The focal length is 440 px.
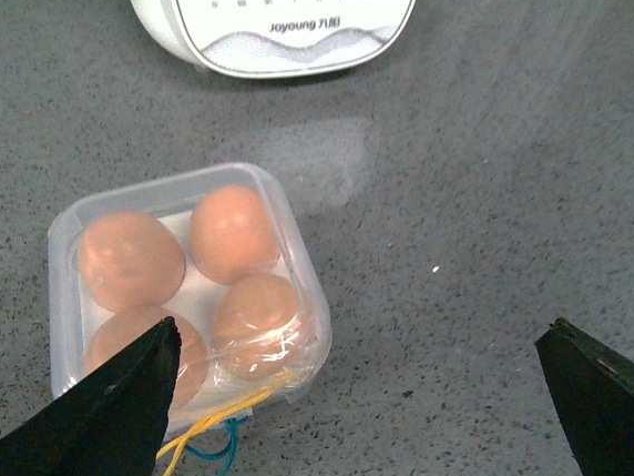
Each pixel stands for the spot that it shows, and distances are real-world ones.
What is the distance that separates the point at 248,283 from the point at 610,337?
7.65 inches

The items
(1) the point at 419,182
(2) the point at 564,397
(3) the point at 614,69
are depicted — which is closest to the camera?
(2) the point at 564,397

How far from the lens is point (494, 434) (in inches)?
7.85

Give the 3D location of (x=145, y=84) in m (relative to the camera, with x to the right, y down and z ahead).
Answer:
(-0.123, -0.110, 0.319)

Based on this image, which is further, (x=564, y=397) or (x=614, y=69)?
(x=614, y=69)

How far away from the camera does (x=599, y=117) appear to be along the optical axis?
1.097 ft

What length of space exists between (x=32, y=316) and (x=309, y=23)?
0.744 feet

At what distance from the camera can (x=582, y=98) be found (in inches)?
13.64

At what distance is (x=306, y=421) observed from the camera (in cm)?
19.8

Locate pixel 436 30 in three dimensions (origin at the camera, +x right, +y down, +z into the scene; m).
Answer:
(0.105, -0.182, 0.387)

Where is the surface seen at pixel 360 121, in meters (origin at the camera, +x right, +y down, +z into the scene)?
(0.031, -0.082, 0.313)

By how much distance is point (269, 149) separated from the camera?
291 mm

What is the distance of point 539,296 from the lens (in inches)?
9.51

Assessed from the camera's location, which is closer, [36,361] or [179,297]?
[179,297]

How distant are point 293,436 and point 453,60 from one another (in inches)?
12.33

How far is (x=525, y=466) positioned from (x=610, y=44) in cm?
38.1

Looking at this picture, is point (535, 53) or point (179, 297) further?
point (535, 53)

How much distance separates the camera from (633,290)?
0.248 m

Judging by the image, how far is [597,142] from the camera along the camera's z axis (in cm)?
31.8

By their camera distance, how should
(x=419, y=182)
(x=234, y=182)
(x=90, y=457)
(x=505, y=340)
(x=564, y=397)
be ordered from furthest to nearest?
(x=419, y=182)
(x=505, y=340)
(x=234, y=182)
(x=564, y=397)
(x=90, y=457)

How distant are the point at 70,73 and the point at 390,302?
0.281 metres

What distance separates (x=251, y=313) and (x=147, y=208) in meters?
0.067

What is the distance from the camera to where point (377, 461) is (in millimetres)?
190
